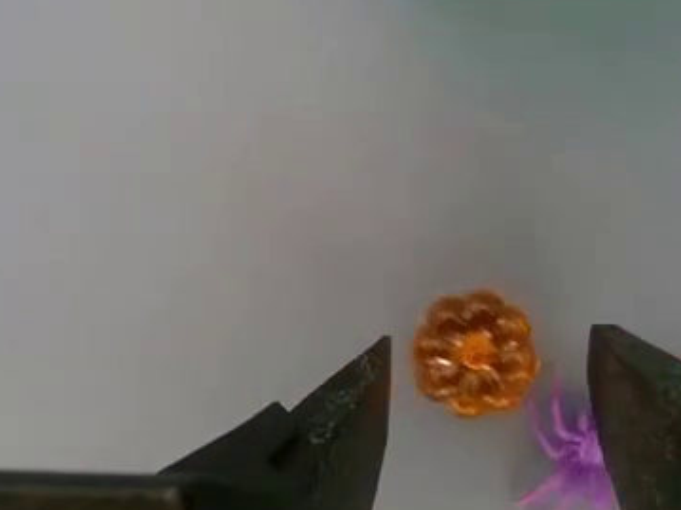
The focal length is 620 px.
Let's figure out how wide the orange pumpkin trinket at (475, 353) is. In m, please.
0.023 metres.
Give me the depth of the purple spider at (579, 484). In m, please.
0.123 metres.
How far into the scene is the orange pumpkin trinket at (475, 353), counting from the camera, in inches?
4.6 inches.
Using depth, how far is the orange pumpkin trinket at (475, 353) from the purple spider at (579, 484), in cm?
3.5 centimetres.
